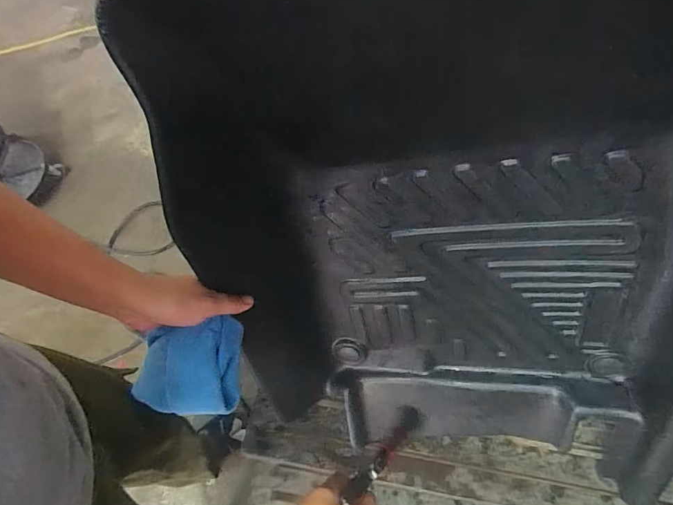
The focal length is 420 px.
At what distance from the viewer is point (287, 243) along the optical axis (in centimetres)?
60.7

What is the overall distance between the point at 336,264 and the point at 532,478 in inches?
21.96

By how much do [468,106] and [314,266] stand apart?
12.61 inches

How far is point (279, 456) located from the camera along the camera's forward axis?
29.45 inches

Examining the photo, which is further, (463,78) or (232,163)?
(232,163)

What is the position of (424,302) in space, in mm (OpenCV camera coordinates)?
(135, 78, 634)

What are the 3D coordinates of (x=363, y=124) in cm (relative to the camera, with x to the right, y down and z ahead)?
(2.8, -12.9, 43.0)

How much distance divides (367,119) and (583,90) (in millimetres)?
191

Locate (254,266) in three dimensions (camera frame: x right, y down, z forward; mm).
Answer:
(-126, 22, 639)

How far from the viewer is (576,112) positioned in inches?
15.39

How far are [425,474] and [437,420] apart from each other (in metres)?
0.096

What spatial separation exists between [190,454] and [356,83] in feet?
3.206

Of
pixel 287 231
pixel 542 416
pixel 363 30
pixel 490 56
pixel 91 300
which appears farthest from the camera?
pixel 542 416

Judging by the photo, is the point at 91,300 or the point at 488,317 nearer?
the point at 91,300

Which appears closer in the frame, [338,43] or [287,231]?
[338,43]

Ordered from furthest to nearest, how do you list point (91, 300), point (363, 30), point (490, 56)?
point (91, 300), point (490, 56), point (363, 30)

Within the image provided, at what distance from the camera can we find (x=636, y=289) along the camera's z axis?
0.532 metres

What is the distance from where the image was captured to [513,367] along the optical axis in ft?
2.226

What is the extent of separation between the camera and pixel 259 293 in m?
0.670

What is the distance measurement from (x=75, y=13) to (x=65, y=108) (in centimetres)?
75.2

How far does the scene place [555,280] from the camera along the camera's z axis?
558mm

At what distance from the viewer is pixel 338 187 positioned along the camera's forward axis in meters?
0.526

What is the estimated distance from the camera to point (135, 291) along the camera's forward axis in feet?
1.350
